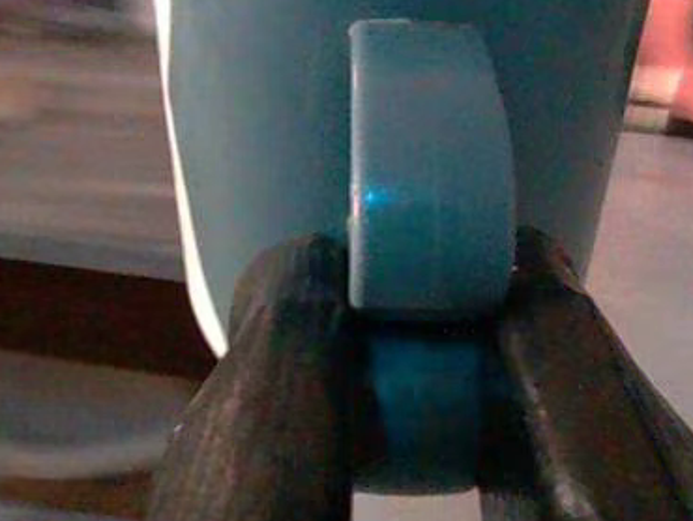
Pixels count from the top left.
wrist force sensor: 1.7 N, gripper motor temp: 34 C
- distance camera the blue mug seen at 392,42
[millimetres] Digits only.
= 84
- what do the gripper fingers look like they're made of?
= They look like dark rubber or plastic.
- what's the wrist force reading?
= 1.7 N
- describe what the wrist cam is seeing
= Two dark gripper fingers are on either side of the handle of a blue-teal mug, with a blurry background behind it.
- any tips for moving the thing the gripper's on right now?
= Keep it upright and move slowly, holding a steady grip on the handle.
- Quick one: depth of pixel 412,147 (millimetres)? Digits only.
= 72
